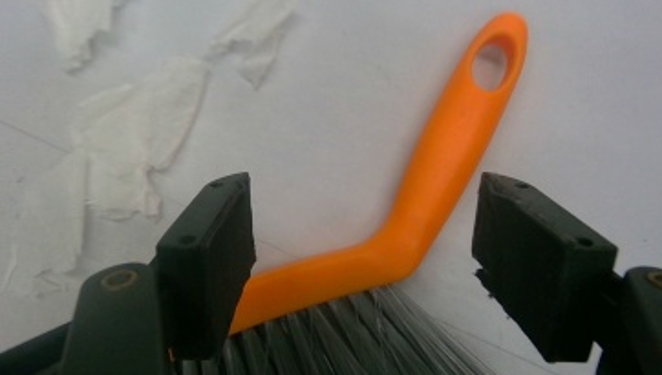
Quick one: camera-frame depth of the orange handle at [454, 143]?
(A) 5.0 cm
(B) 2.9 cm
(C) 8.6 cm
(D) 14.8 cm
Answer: D
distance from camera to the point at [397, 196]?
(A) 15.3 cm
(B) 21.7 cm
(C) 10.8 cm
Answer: A
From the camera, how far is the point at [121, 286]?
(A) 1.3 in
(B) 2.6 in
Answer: B
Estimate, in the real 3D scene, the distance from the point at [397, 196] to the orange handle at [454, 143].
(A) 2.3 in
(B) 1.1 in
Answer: B
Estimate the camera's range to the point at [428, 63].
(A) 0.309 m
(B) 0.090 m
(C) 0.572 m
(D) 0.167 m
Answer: D
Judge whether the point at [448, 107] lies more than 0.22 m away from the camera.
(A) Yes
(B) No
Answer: B
